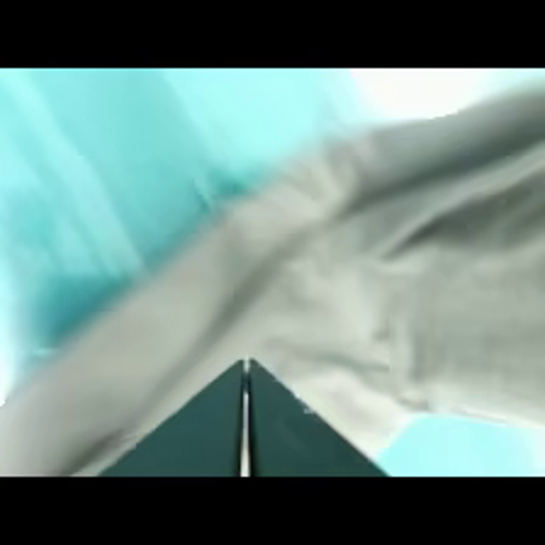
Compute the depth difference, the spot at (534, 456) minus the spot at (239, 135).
approximately 8.2 cm
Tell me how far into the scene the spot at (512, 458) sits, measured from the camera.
approximately 34.9 cm
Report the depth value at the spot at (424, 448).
approximately 32.6 cm
